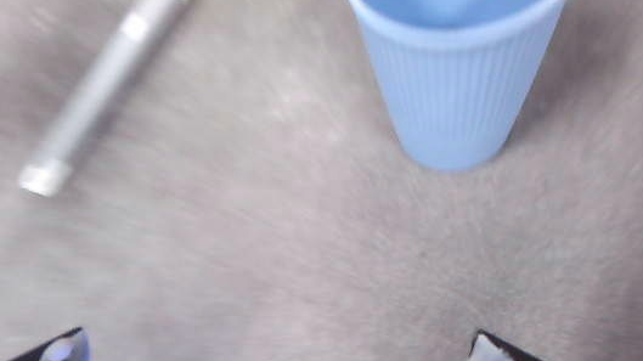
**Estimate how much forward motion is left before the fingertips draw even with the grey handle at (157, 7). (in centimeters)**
28

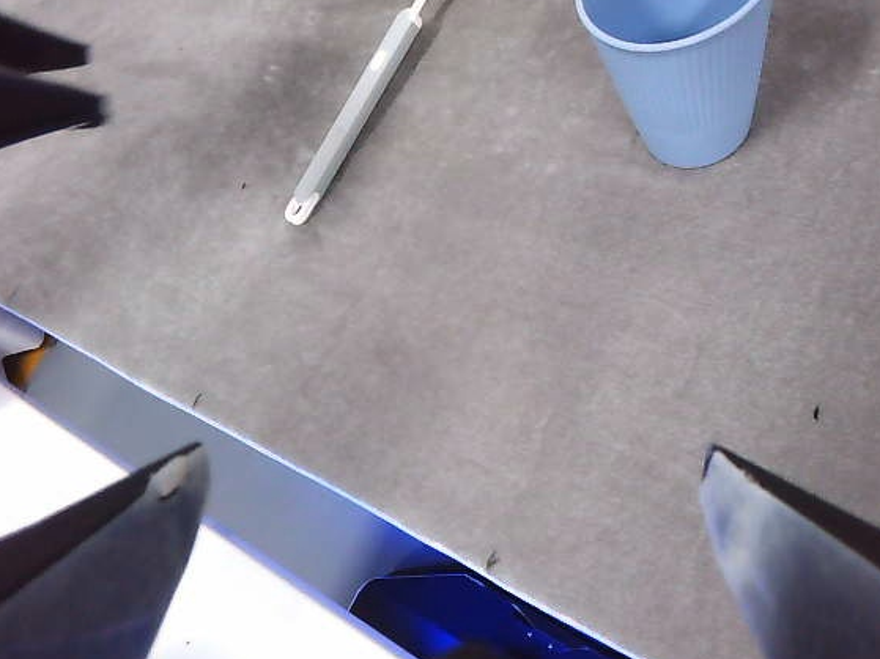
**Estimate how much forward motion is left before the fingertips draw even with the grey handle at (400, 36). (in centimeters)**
40

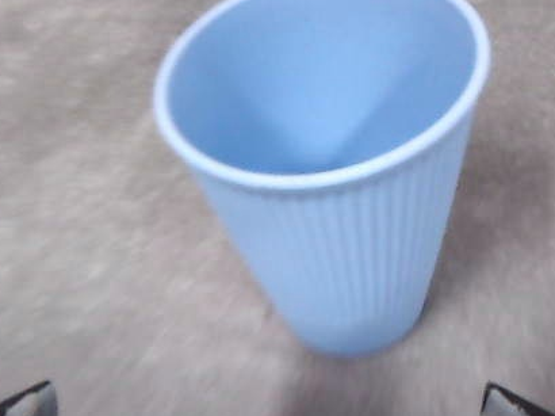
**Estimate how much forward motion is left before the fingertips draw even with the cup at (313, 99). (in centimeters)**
8

